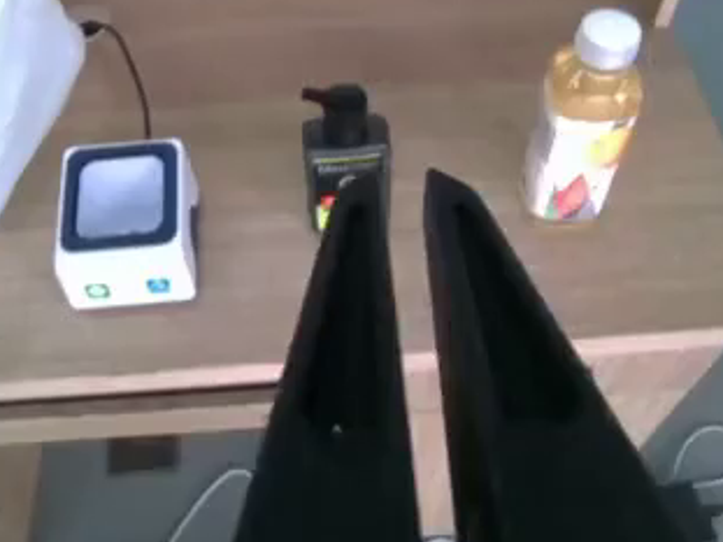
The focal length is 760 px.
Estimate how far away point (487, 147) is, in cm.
66.9
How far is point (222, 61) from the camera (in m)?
0.738
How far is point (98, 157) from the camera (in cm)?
58.5
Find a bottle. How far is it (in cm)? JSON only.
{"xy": [596, 87], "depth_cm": 49.9}
